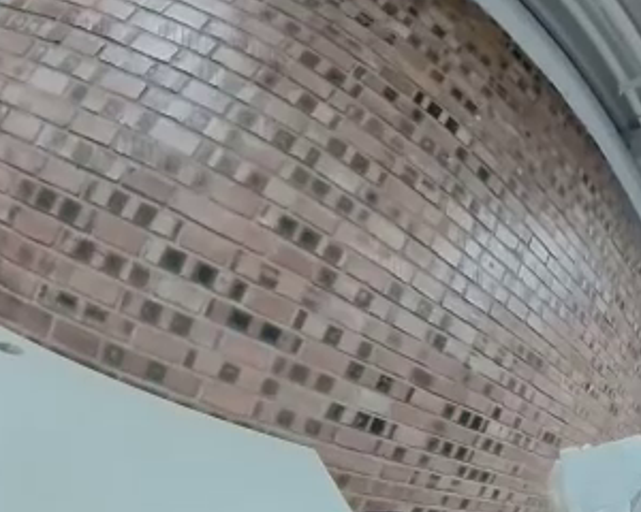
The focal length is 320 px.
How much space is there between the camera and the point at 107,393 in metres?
0.553

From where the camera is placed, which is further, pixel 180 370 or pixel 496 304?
pixel 496 304

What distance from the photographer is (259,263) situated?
75.9 cm

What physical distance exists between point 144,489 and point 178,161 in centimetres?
65.3

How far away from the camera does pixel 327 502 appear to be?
0.467 meters

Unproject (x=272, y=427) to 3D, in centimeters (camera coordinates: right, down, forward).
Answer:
(-13.1, 41.1, 71.3)

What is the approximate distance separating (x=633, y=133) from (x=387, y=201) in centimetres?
191.4

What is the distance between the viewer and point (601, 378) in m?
1.127

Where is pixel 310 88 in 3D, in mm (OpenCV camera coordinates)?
(-33, -435, 847)

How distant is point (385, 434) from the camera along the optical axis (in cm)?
79.0

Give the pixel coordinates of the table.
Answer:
(20, 472)

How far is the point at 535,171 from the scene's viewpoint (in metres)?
1.070

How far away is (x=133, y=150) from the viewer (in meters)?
0.714

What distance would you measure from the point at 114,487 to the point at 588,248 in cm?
169.3

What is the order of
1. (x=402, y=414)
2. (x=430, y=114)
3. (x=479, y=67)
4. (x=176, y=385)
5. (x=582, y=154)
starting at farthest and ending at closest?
(x=582, y=154), (x=479, y=67), (x=430, y=114), (x=402, y=414), (x=176, y=385)

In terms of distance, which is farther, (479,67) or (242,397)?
(479,67)

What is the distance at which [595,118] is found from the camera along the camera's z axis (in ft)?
4.137

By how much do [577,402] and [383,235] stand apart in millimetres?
1211
